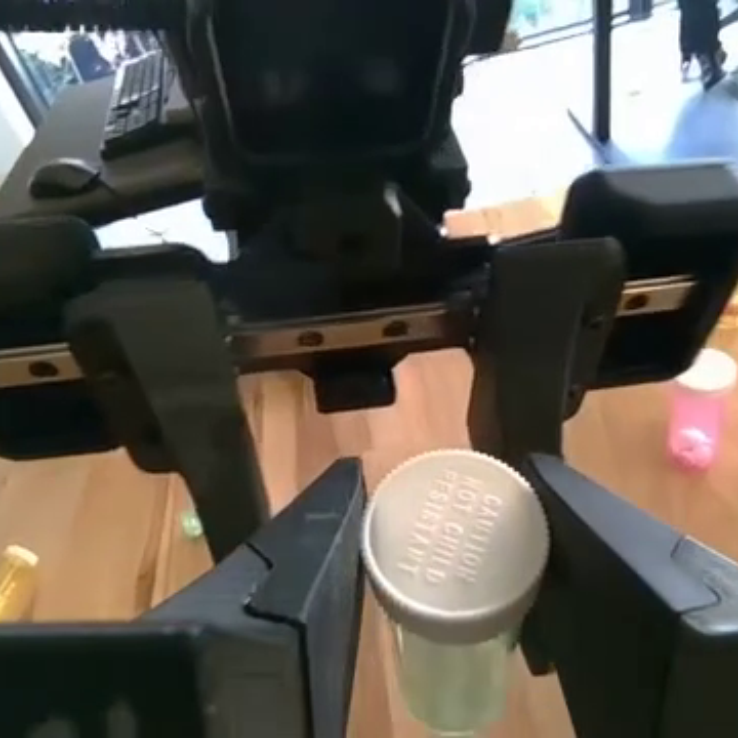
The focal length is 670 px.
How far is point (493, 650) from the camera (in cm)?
9.2
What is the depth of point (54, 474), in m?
0.64
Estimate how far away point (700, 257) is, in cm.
14.8
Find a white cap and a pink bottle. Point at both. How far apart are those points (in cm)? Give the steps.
White cap: at (454, 529), depth ~ 9.0 cm
Pink bottle: at (700, 388), depth ~ 29.5 cm
Difference across the image ~ 13.0 cm
Depth difference = 29.5 - 9.0 = 20.5 cm
Total distance = sqrt(difference across the image**2 + depth difference**2) = sqrt(13.0**2 + 20.5**2) = 24.3 cm
